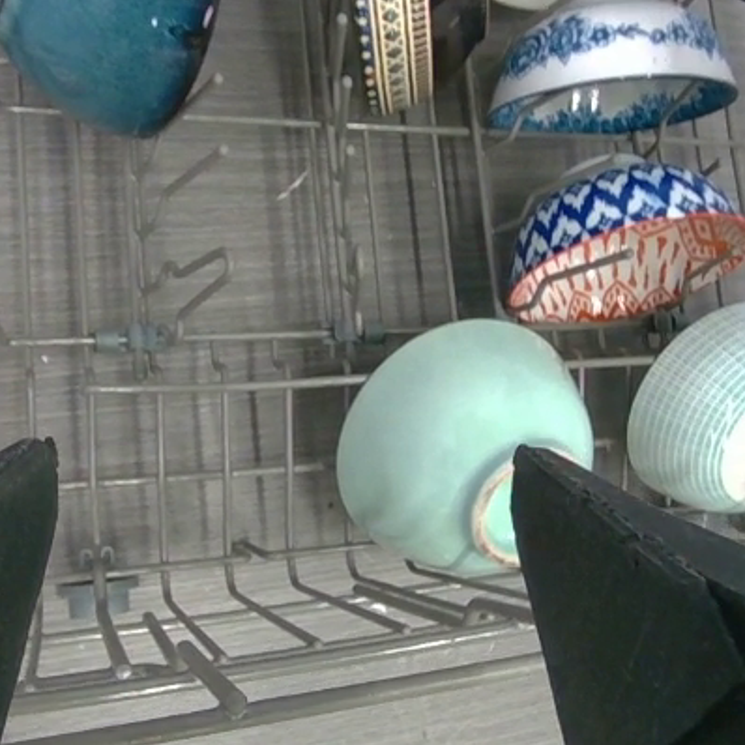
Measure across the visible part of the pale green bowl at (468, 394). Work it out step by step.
Actual span ≈ 11.3 cm
Edge pixels: (388, 547), (542, 338)
Span in pixels = √((542 − 388)² + (547 − 338)²) = 260 px
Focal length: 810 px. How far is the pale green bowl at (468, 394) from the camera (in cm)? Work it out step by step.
Depth = focal length × actual span / span in pixels = 810 × 11.3 / 260 = 35.2 cm
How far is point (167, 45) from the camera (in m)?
0.291
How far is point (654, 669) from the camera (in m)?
0.090
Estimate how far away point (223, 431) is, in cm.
40.8
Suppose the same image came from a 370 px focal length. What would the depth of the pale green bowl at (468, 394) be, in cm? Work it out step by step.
Depth = focal length × actual span / span in pixels = 370 × 11.3 / 260 = 16.1 cm
